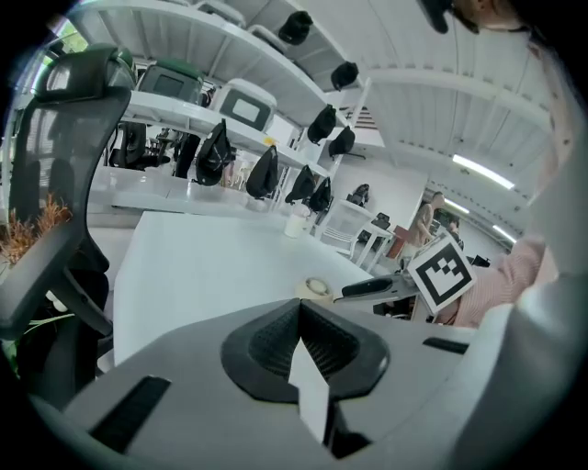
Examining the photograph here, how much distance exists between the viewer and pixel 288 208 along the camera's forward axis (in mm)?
1302

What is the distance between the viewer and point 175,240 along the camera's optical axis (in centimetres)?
25.9

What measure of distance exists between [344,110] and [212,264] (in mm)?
5053

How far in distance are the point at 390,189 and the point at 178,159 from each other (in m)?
4.903

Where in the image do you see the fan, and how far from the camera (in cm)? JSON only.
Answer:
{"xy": [317, 287], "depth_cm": 24.0}

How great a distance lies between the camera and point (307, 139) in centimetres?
125.6

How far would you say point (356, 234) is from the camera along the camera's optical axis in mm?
1344

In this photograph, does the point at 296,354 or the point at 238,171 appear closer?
the point at 296,354

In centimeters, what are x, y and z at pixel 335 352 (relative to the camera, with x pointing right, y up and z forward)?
(2.4, -7.2, 6.7)

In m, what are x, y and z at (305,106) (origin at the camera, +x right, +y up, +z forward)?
(0.065, 0.928, 0.807)

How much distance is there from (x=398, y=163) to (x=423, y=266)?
4695mm

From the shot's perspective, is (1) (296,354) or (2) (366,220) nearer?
(1) (296,354)

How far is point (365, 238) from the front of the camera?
12.640 feet

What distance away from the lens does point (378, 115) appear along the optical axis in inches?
72.45

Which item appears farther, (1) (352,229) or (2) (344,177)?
(2) (344,177)

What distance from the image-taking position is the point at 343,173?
4195mm

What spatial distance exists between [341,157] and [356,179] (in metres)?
3.589

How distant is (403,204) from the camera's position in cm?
338.2
